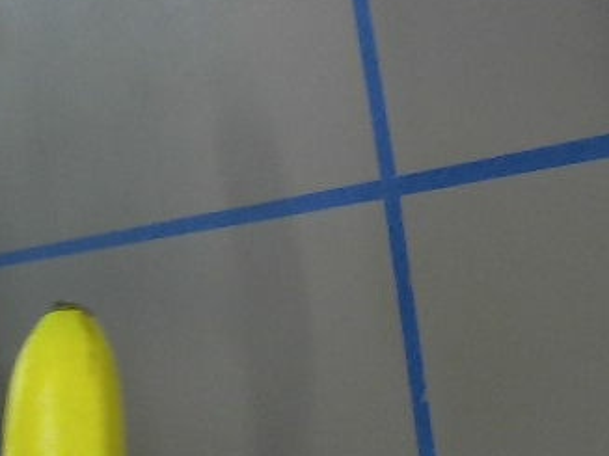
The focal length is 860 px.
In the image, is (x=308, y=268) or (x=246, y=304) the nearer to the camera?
(x=308, y=268)

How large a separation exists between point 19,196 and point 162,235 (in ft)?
0.491

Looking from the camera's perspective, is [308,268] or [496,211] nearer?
[496,211]

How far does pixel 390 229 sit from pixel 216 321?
0.132 metres

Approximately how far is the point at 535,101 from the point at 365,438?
19.0 cm

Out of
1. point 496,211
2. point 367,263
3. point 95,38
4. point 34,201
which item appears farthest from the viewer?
point 34,201

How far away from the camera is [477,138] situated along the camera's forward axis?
0.391 metres

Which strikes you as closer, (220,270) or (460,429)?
(460,429)

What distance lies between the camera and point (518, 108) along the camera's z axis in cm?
37.7

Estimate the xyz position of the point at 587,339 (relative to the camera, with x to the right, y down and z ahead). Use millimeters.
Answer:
(120, 47, 366)

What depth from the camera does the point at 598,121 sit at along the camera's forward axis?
1.164 ft

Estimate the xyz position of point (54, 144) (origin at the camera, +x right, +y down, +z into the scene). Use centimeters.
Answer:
(-16.9, -5.7, 58.9)

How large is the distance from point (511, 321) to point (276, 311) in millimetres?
138

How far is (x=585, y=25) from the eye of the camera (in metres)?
0.355

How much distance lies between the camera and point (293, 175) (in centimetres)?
46.1

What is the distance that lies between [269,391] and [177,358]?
72mm

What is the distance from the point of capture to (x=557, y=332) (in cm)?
37.5

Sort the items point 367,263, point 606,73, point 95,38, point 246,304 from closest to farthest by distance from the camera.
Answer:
point 606,73 → point 367,263 → point 246,304 → point 95,38

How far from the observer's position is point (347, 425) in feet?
1.477

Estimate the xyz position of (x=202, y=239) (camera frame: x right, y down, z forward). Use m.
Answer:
(-0.059, 0.006, 0.507)

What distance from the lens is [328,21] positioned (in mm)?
438

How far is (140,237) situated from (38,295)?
0.116 m

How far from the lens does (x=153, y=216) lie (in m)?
0.531
